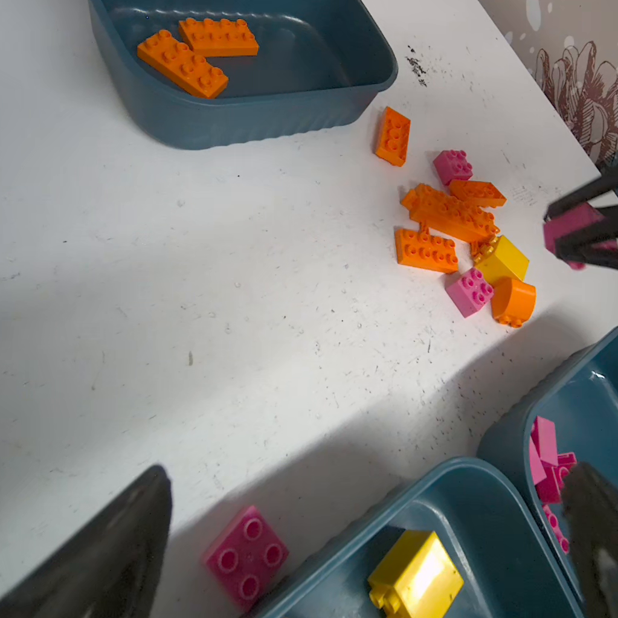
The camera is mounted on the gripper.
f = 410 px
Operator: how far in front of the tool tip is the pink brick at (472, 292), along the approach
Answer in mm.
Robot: 256 mm
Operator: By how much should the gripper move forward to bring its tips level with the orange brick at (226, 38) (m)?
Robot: 0.352 m
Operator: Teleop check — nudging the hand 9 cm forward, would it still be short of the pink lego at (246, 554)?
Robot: nope
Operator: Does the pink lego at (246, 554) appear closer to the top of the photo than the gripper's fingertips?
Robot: nope
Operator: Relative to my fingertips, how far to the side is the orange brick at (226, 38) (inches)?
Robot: 4.8 in left
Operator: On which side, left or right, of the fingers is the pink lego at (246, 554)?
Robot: left
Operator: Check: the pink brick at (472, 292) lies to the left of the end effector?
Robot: nope
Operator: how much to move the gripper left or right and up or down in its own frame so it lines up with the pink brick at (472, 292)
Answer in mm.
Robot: 101 mm right and 113 mm down
